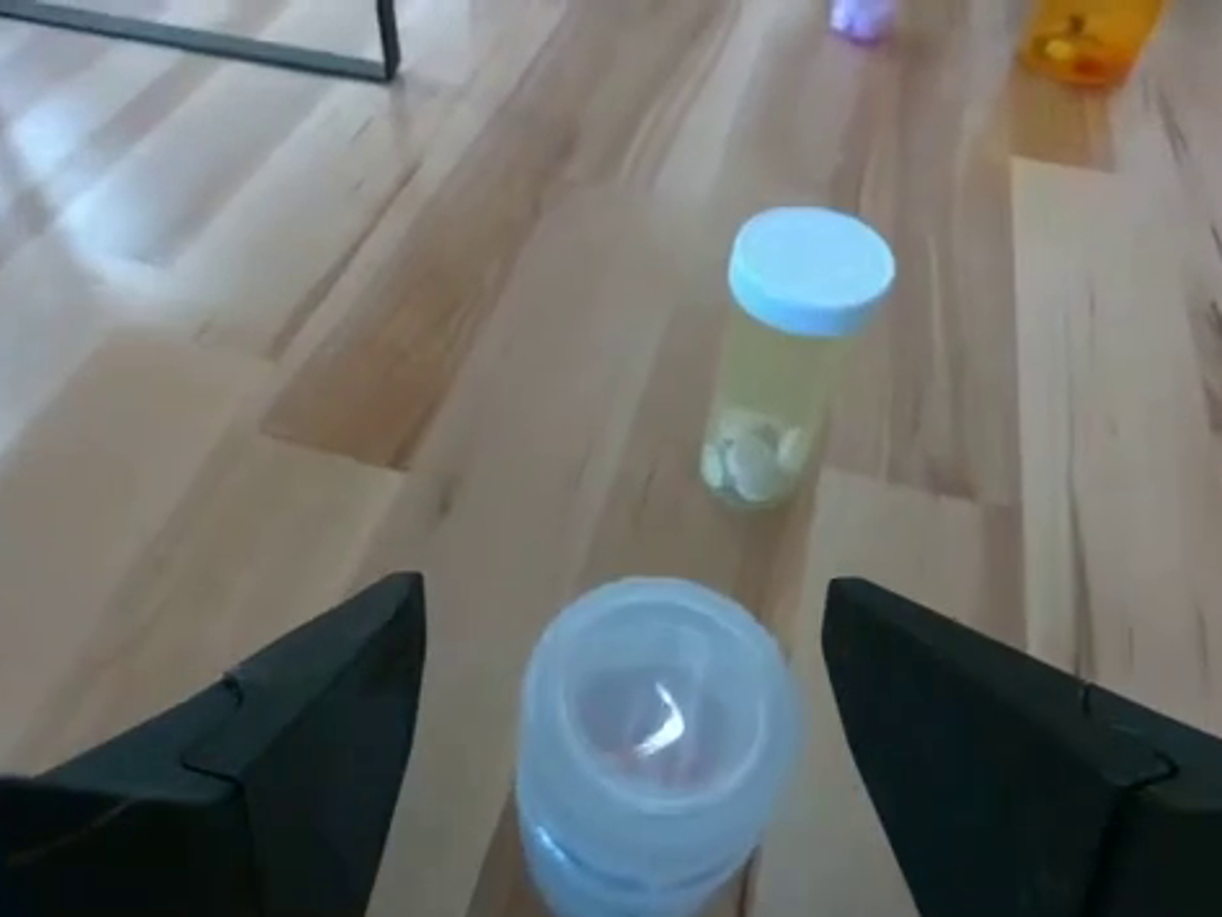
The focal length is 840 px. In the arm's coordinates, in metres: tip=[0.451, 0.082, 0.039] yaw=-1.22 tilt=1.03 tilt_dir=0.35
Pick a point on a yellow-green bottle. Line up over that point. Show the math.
Yellow-green bottle: pixel (809, 269)
Where the gripper would land: (643, 617)
Error right in the picture: about 0.031 m
Error up in the picture: about 0.058 m
Picture right, in the arm's axes = (cos(yaw), sin(yaw)) = (cos(-1.22), sin(-1.22)) = (0.344, -0.939)
Picture up, in the arm's axes = (-sin(yaw), cos(yaw)) = (0.939, 0.344)
Move = error right * picture right + error up * picture up = 0.031 * (0.344, -0.939) + 0.058 * (0.939, 0.344) = (0.065, -0.009) m
New position = tip + move = (0.451, 0.082) + (0.065, -0.009) = (0.516, 0.073) m
Length of the move = sqrt(0.065^2 + (-0.009)^2) = 0.066 m
Lined up already (within 0.02 m)? 0.066 >= 0.02, so no
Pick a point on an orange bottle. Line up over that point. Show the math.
Orange bottle: pixel (1096, 50)
Where the gripper would land: (643, 617)
Error right in the picture: about 0.175 m
Error up in the picture: about 0.240 m
Picture right, in the arm's axes = (cos(yaw), sin(yaw)) = (cos(-1.22), sin(-1.22)) = (0.344, -0.939)
Picture up, in the arm's axes = (-sin(yaw), cos(yaw)) = (0.939, 0.344)
Move = error right * picture right + error up * picture up = 0.175 * (0.344, -0.939) + 0.240 * (0.939, 0.344) = (0.286, -0.082) m
New position = tip + move = (0.451, 0.082) + (0.286, -0.082) = (0.737, 0.000) m
Length of the move = sqrt(0.286^2 + (-0.082)^2) = 0.298 m
Lined up already (within 0.02 m)? 0.298 >= 0.02, so no
